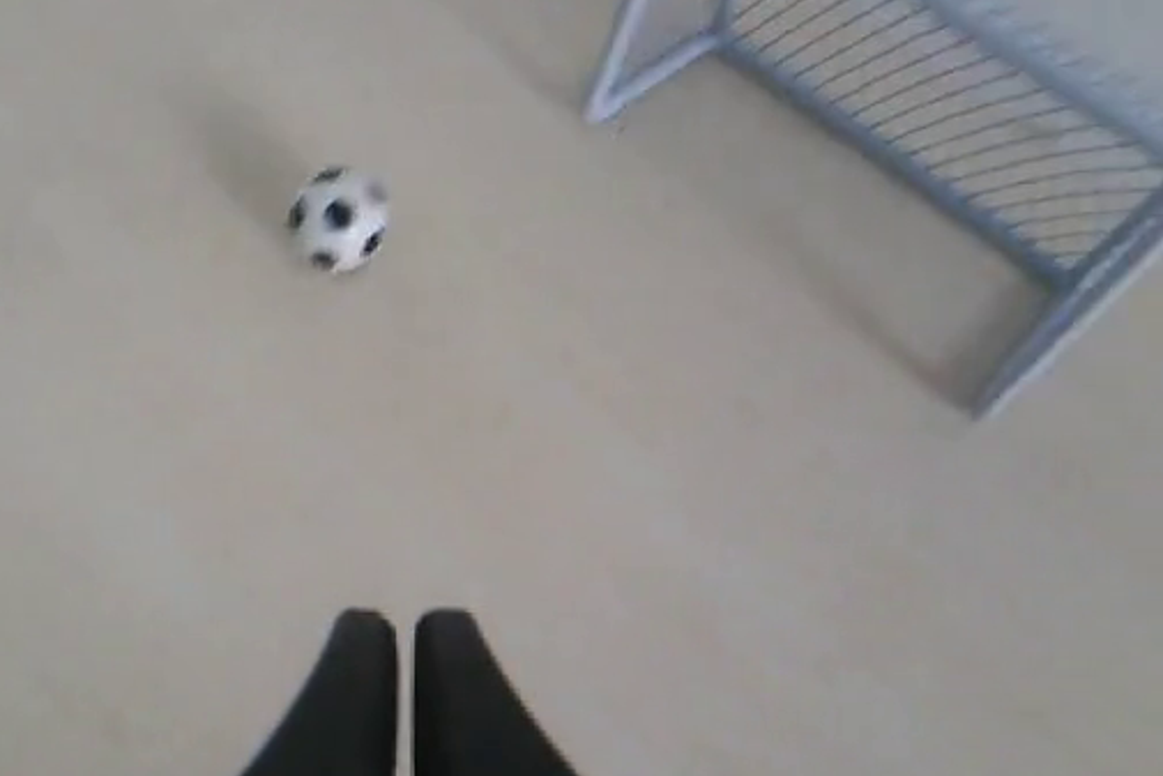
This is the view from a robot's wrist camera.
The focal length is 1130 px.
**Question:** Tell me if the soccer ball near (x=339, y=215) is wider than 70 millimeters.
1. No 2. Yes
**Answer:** 1. No

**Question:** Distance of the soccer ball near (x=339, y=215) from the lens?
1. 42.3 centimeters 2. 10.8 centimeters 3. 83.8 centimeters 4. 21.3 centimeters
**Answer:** 1. 42.3 centimeters

